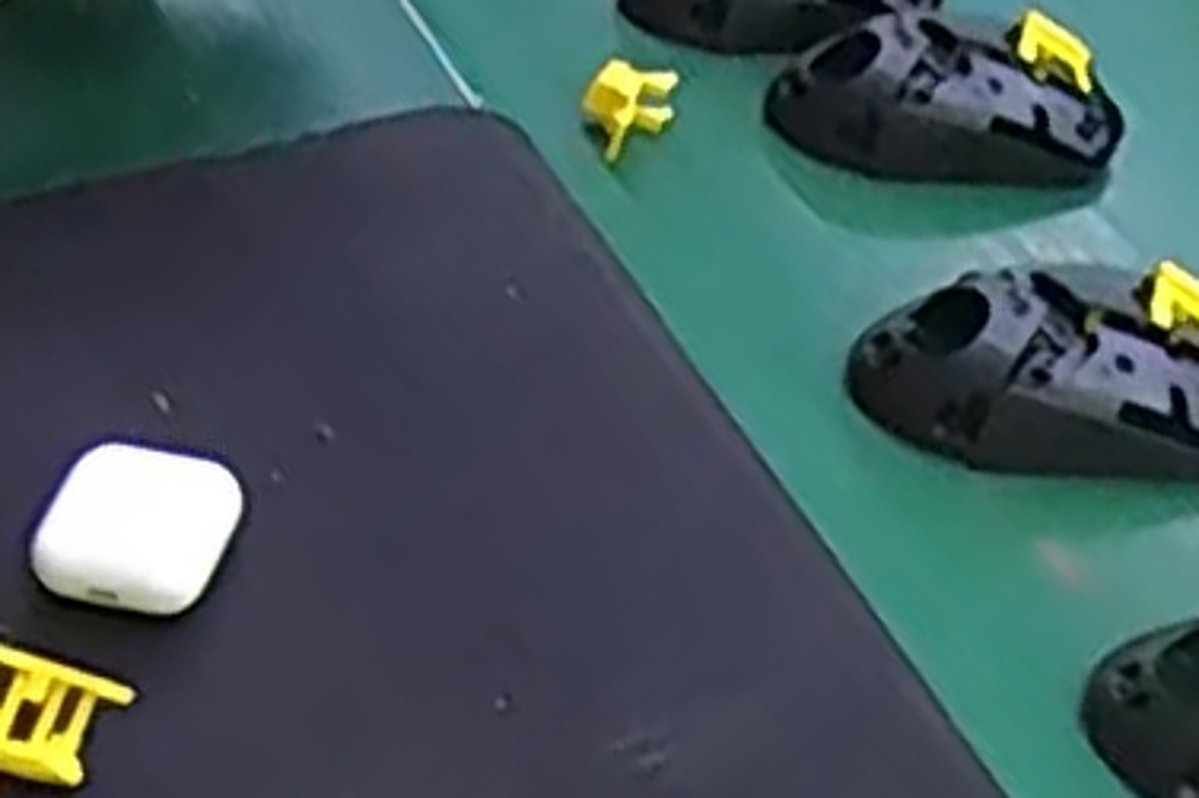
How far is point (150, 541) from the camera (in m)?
0.491
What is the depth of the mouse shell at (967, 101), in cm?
69.5
